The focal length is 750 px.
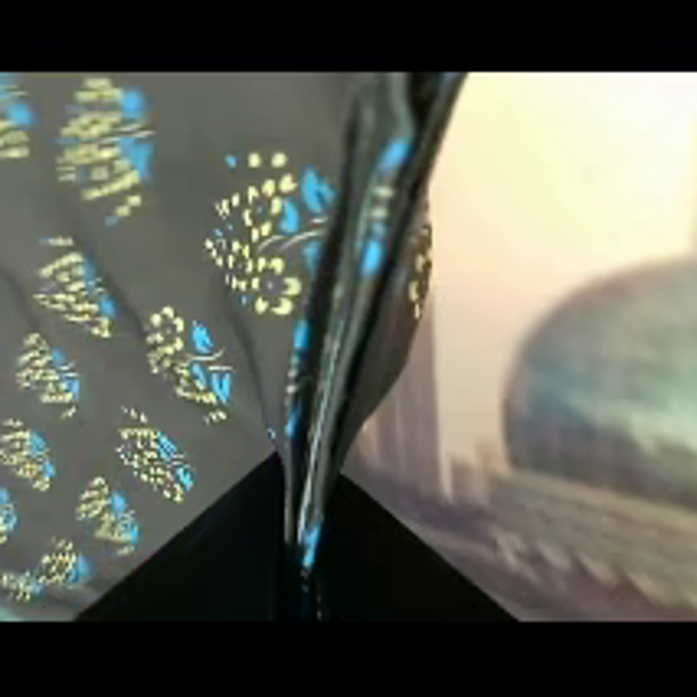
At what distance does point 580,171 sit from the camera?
12.5 centimetres

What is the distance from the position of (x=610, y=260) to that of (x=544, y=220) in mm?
13

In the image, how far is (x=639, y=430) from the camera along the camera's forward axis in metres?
0.133

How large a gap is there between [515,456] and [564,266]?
0.041 meters

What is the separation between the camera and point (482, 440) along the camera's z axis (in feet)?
0.509

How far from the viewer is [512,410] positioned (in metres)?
0.148

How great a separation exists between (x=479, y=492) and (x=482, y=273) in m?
0.048

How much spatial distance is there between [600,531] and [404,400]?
0.150 ft

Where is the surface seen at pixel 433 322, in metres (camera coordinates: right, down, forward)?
(0.017, -0.005, 0.151)

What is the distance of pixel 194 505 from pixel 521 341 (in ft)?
0.333

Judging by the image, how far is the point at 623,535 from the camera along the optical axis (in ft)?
0.468

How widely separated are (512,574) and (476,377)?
4.5 cm

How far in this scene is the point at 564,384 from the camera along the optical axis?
0.458ft

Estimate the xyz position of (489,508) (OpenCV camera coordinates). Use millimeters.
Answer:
(30, 34, 160)

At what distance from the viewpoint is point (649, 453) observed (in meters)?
0.134

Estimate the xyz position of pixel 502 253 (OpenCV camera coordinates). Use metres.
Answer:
(0.027, -0.017, 0.138)

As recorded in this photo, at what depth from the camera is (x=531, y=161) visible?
0.130 m

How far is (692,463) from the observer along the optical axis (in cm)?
12.9
